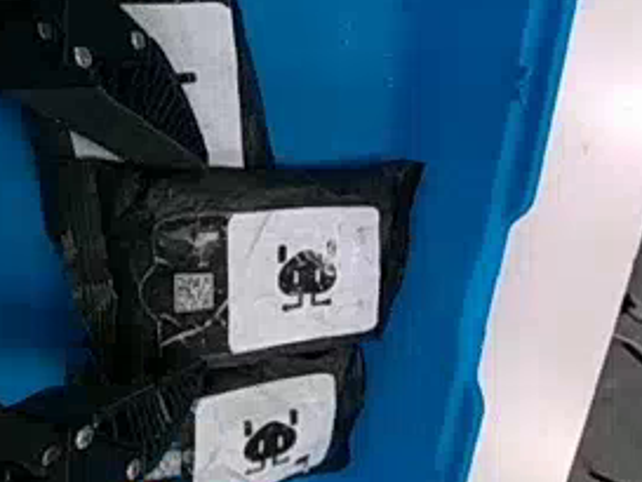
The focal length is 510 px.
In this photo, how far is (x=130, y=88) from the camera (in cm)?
13.7

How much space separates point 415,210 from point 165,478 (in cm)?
15.2

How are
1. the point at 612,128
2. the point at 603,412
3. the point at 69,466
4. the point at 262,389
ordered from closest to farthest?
the point at 69,466
the point at 262,389
the point at 612,128
the point at 603,412

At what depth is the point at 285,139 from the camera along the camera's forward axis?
0.227m

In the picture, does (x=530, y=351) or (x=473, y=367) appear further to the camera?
(x=530, y=351)

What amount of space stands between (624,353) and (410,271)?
5.827ft

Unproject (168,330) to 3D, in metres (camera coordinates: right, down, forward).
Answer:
(-0.053, 0.032, 0.185)

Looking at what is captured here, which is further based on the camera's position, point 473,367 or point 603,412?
point 603,412

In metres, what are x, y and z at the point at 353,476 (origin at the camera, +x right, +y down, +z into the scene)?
(0.019, 0.134, 0.286)

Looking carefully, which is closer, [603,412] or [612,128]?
[612,128]

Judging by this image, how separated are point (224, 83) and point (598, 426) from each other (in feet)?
6.528

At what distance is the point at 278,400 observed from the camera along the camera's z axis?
8.65 inches

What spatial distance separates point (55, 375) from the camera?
0.727 ft

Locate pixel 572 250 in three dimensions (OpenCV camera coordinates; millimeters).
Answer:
(166, 6, 318)

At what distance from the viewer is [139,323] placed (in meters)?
0.183

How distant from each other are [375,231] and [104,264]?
103 millimetres

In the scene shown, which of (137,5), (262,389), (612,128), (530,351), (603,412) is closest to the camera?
(137,5)

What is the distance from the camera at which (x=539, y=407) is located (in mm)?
355

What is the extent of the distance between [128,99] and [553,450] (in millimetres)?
391

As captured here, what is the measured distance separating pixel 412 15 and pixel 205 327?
159mm

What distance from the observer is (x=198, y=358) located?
7.54 inches

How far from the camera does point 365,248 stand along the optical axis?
0.705 feet

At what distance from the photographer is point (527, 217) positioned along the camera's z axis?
0.295 m
